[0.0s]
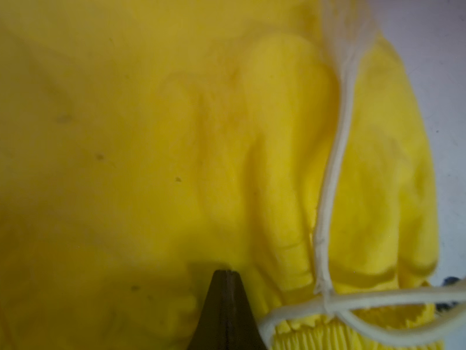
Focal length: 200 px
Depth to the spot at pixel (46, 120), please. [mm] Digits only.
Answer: 104
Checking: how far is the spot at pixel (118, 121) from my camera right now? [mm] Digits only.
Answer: 110
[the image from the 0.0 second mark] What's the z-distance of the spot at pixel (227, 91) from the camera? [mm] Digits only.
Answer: 109
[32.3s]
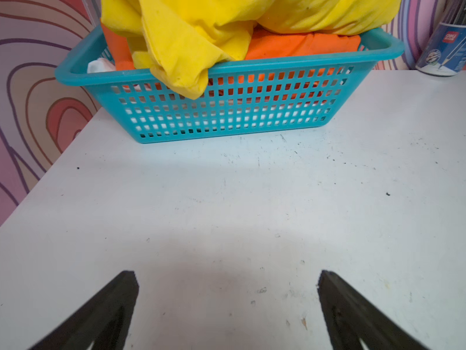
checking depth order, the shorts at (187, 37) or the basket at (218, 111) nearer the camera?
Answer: shorts
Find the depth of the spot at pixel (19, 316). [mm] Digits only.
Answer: 151
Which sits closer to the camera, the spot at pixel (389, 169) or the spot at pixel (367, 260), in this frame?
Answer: spot at pixel (367, 260)
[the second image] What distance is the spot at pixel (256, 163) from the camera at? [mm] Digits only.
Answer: 249
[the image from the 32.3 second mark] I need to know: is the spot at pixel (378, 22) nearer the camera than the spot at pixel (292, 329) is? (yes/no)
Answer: no
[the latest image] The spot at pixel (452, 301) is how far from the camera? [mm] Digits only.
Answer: 159
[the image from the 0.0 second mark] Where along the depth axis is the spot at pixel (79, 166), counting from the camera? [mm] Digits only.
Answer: 106
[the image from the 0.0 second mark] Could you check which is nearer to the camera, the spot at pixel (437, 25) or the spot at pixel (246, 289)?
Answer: spot at pixel (246, 289)
